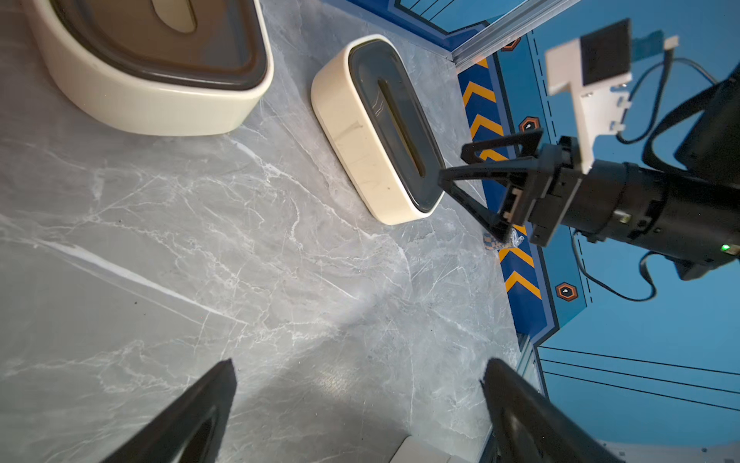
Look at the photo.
delta to the dark lid at pixel (186, 42) (gripper frame): 11 centimetres to the left, 11 centimetres up, 13 centimetres forward
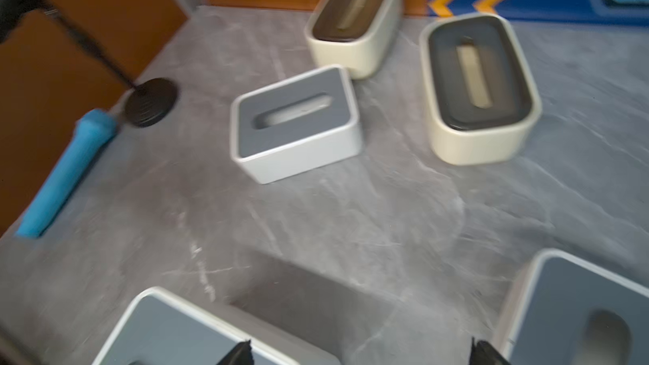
delta to the grey-lidded tissue box at pixel (294, 130) (gripper frame): 10 centimetres to the left, 1 centimetre up, 31 centimetres forward
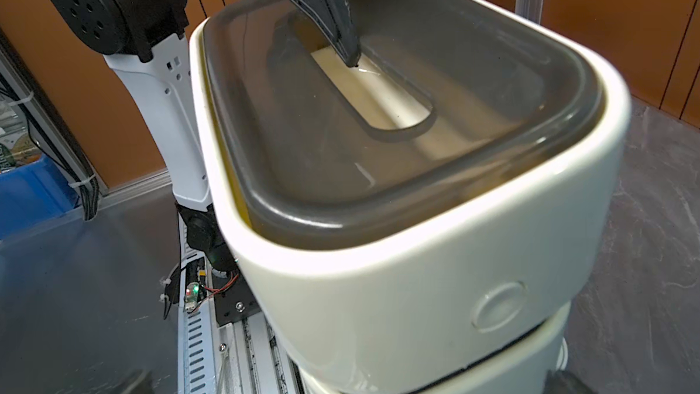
delta to the dark lid at pixel (352, 158) (gripper frame): 0 centimetres to the left, 4 centimetres up, 3 centimetres forward
